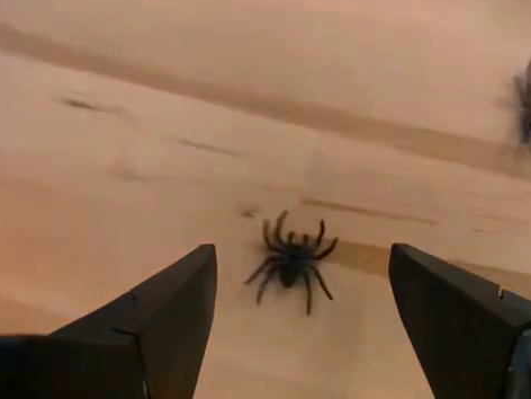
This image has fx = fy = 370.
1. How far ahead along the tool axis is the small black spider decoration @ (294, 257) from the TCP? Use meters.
0.017 meters
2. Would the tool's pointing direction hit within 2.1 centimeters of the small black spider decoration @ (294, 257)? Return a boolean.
true
